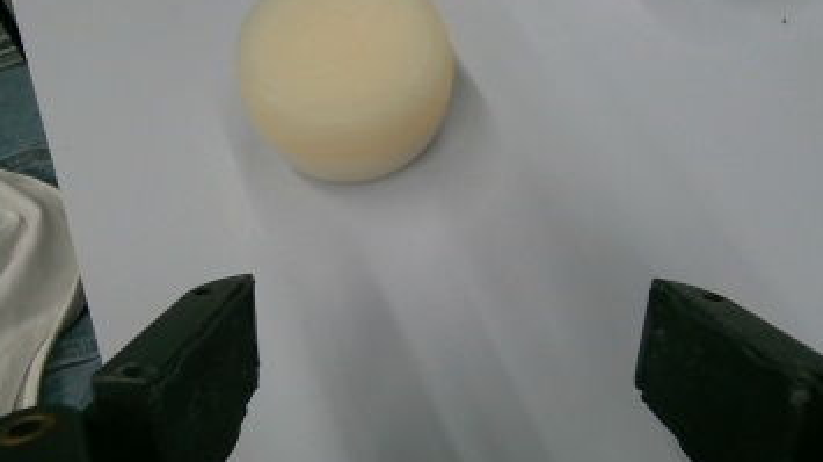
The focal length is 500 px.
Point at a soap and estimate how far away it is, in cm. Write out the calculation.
Location: (346, 49)
Edges: (239, 84), (450, 84)
Size in the image = 450 - 239 = 211 px
Actual size ~ 6.1 cm
Distance from the camera = focal length * actual size / size in the image = 500 * 6.1 / 211 = 14.5 cm
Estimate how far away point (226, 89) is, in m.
0.183
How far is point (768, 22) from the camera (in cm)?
17.2
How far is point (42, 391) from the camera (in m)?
0.234
